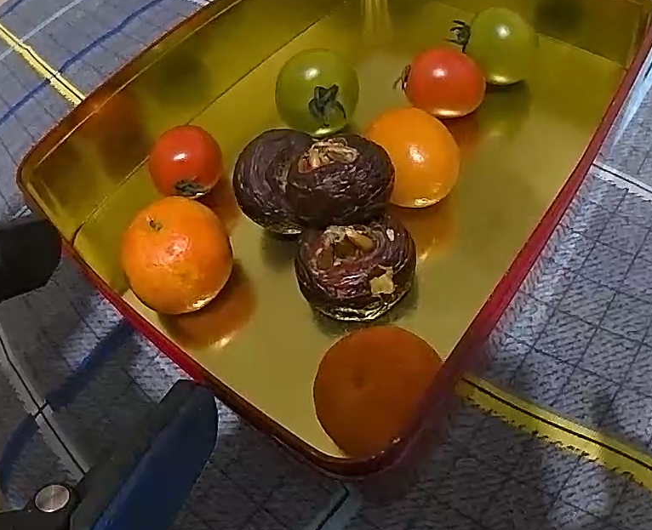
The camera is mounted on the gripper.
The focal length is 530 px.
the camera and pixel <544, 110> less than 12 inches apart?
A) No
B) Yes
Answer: B) Yes
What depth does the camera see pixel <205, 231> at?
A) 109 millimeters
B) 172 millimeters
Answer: B) 172 millimeters
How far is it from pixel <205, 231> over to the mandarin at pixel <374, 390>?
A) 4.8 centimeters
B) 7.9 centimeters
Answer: B) 7.9 centimeters
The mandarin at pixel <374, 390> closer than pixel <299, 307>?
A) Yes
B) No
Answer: A) Yes
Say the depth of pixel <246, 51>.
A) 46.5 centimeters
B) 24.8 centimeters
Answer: B) 24.8 centimeters
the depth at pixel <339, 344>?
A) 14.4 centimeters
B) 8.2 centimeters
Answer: A) 14.4 centimeters
